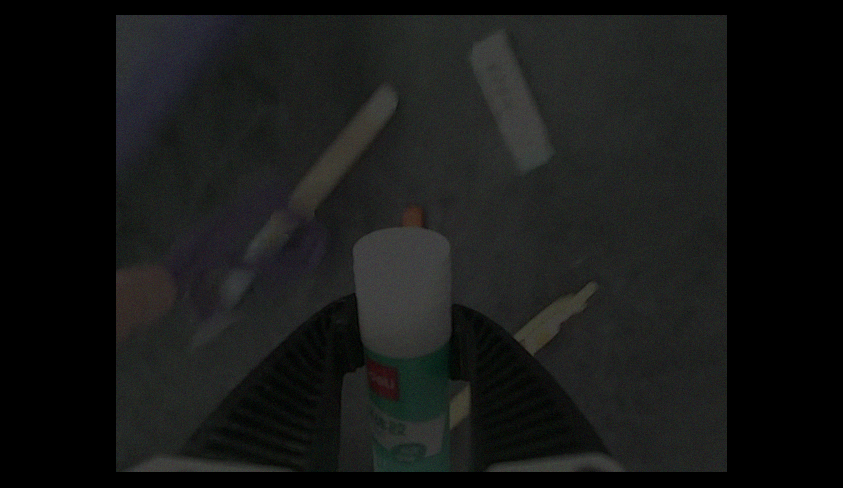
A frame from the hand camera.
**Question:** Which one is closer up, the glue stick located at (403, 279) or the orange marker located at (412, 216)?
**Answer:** the glue stick

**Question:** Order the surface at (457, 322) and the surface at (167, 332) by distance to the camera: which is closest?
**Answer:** the surface at (457, 322)

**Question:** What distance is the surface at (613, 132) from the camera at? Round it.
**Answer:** ~10 inches

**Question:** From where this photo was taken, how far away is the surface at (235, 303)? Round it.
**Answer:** ~10 inches

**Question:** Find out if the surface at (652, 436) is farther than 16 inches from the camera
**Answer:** no

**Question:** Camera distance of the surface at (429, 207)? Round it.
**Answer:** ~10 inches

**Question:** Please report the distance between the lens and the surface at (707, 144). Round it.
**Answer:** ~10 inches

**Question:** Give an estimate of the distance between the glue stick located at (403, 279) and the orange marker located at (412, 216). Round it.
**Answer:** ~5 inches

